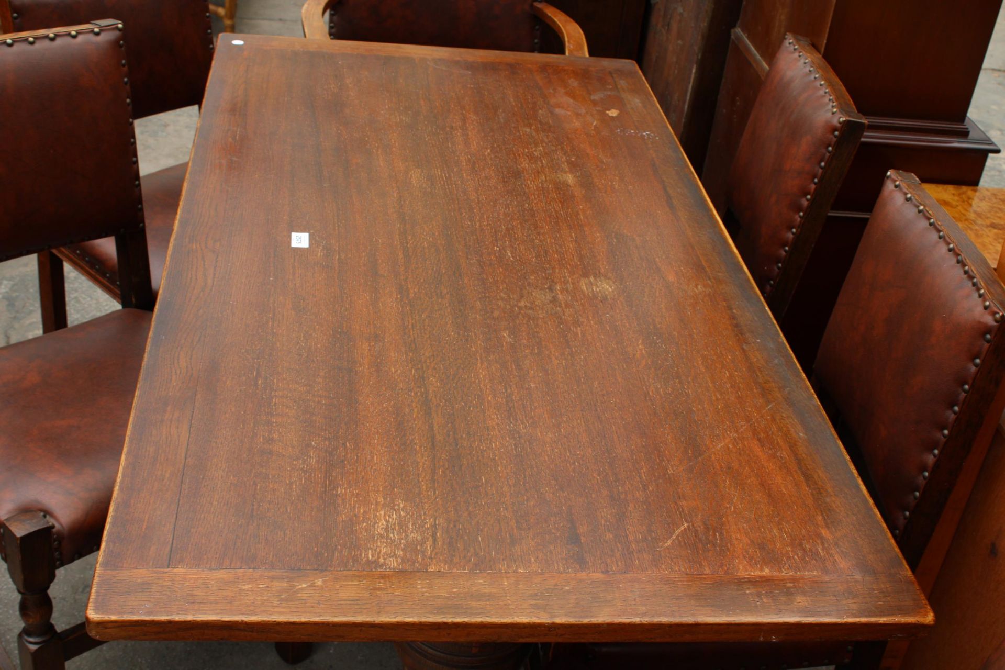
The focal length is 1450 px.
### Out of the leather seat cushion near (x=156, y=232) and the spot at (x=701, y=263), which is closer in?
the spot at (x=701, y=263)

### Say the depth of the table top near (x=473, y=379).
roughly 1.78 meters

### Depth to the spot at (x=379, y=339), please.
roughly 1.82 meters

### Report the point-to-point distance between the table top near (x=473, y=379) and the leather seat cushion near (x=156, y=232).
roughly 0.99 meters

